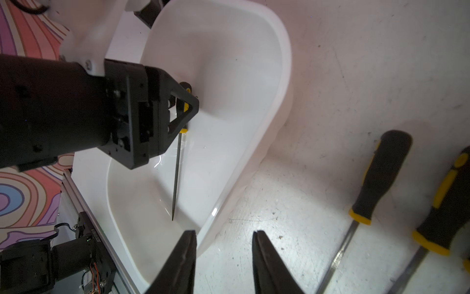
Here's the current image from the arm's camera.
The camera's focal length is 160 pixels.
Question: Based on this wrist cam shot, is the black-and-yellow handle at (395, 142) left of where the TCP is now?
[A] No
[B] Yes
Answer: A

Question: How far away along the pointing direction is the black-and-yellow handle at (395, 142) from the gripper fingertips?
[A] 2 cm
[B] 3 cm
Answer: B

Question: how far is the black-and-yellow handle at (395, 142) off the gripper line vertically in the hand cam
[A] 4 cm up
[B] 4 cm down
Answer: A

